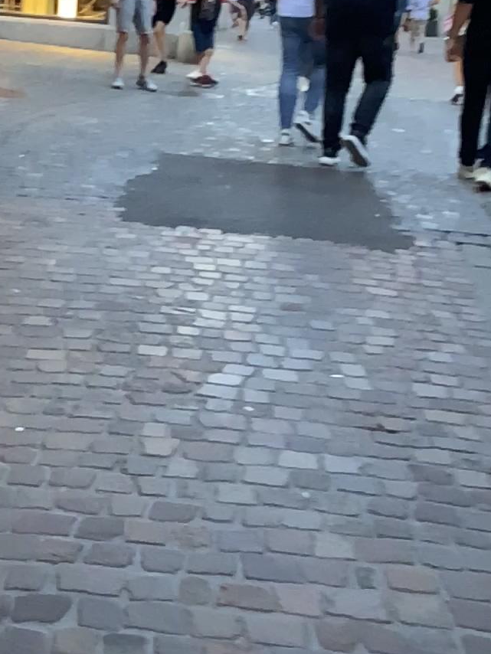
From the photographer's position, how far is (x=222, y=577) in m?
2.48

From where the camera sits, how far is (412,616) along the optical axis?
2416mm

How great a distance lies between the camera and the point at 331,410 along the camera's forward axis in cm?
346

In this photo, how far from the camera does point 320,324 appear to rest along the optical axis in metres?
4.25

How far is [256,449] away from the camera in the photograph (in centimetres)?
313

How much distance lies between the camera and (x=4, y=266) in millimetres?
4602

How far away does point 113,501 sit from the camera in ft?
9.07
